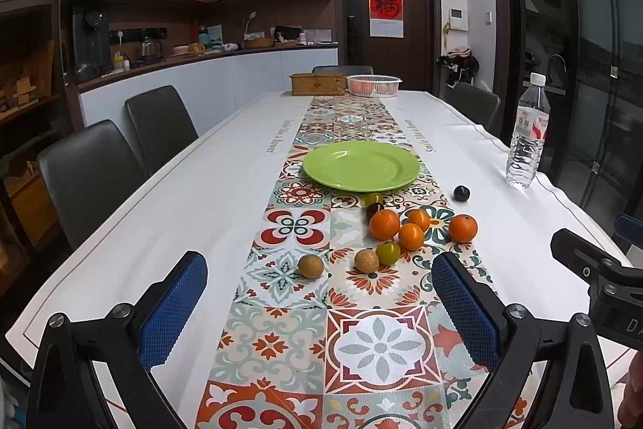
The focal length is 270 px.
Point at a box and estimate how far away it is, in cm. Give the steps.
Position in the image: (306, 83)
Edges: (292, 84), (346, 83)
Apparent size = √((346 − 292)² + (84 − 83)²) = 54 px
Real size ≈ 25.3 cm
Distance from the camera = focal length × real size ÷ apparent size = 270 × 25.3 ÷ 54 = 126.5 cm
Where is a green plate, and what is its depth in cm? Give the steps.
Position in the image: (348, 165)
Edges: (303, 166), (419, 166)
Apparent size = 419 − 303 = 116 px
Real size ≈ 21.4 cm
Distance from the camera = focal length × real size ÷ apparent size = 270 × 21.4 ÷ 116 = 49.8 cm
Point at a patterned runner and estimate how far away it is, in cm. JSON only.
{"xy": [284, 387], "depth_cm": 17.1}
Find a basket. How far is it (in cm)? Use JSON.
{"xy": [362, 85], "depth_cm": 118.5}
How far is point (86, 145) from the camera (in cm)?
63.9
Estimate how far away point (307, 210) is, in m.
0.40
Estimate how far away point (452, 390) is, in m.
0.15
